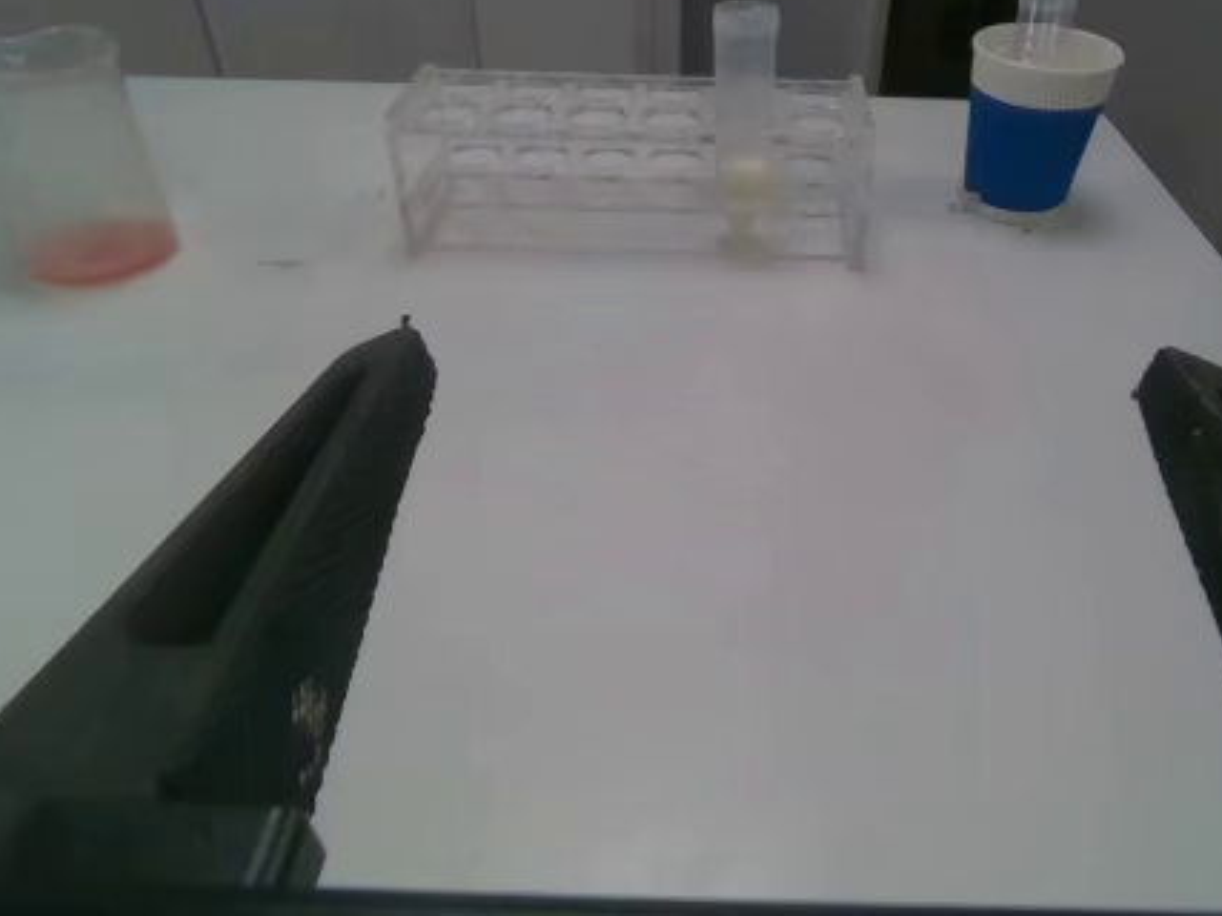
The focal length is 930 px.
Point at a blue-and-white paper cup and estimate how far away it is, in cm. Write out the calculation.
Pixel: (1037, 101)
Edges: (1036, 215), (1048, 58)
Size in pixels = sqrt((1048 - 1036)^2 + (215 - 58)^2) = 157 px
Actual size ≈ 8.7 cm
Distance from the camera = focal length * actual size / size in pixels = 930 * 8.7 / 157 = 51.5 cm
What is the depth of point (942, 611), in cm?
31.5
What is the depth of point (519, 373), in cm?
40.9
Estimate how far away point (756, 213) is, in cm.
47.4
